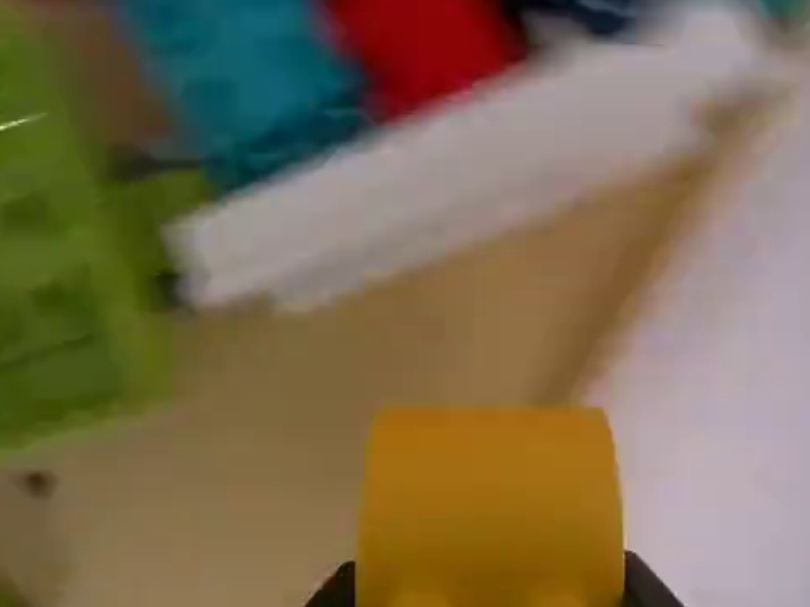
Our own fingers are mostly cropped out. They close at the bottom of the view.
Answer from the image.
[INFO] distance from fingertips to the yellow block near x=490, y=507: 21 millimeters.
